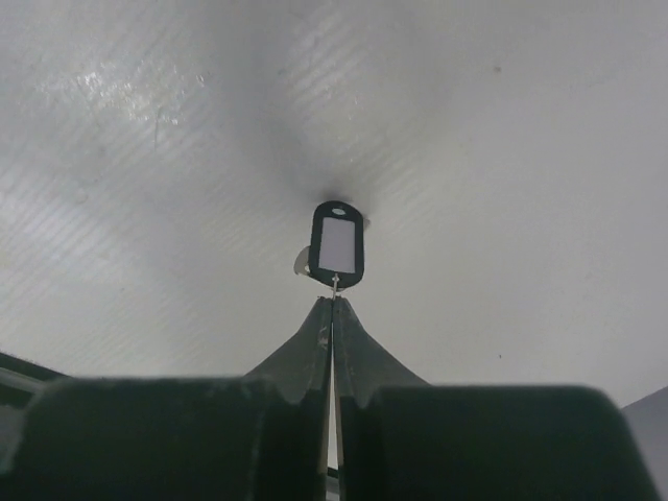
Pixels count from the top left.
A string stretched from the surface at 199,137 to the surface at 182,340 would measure 5 in.
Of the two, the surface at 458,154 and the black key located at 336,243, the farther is the surface at 458,154.
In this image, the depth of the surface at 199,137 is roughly 6 in.
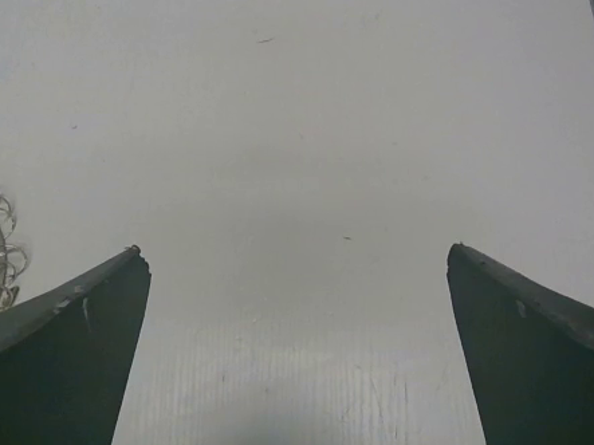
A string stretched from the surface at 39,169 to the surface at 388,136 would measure 10 in.
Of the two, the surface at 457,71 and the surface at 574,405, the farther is the surface at 457,71.
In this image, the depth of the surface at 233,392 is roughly 13 in.
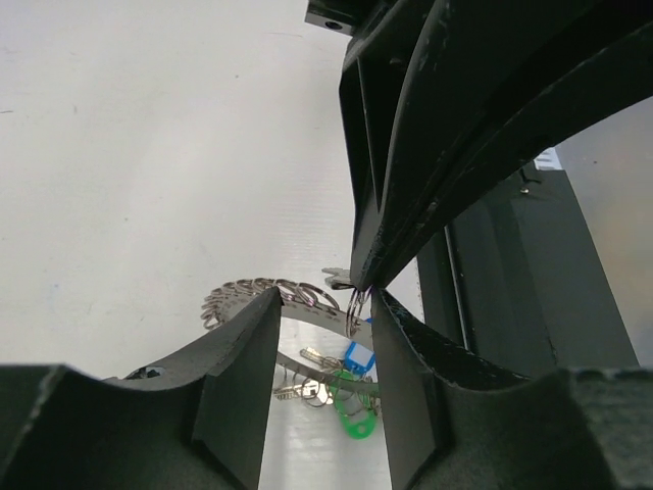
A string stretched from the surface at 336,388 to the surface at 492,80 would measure 10 in.
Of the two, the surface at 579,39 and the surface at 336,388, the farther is the surface at 336,388.
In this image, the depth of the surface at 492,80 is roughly 3 in.
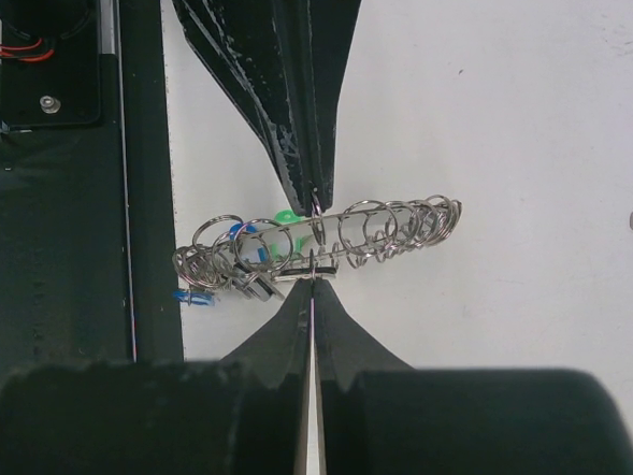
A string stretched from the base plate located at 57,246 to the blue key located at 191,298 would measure 4 in.
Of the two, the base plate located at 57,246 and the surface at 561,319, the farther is the surface at 561,319.
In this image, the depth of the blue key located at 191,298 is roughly 12 in.
